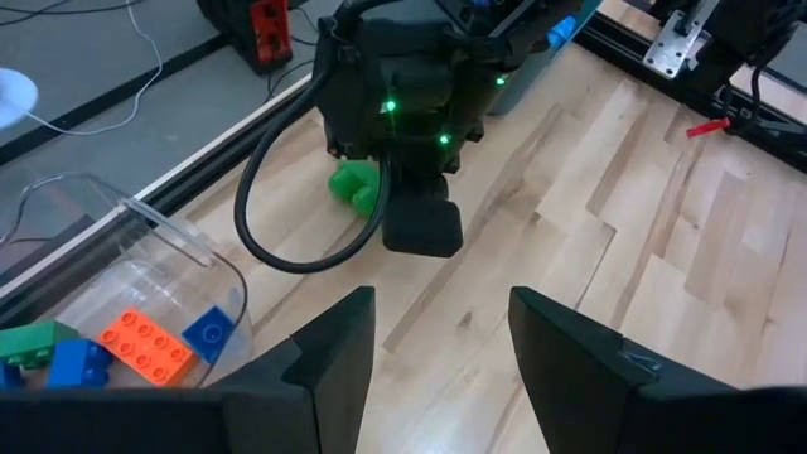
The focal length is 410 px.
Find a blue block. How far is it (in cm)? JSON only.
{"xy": [206, 334], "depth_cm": 31.3}
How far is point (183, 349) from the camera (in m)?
0.306
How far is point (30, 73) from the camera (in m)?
1.460
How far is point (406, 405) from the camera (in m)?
0.336
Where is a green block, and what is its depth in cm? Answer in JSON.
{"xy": [29, 341], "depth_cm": 29.4}
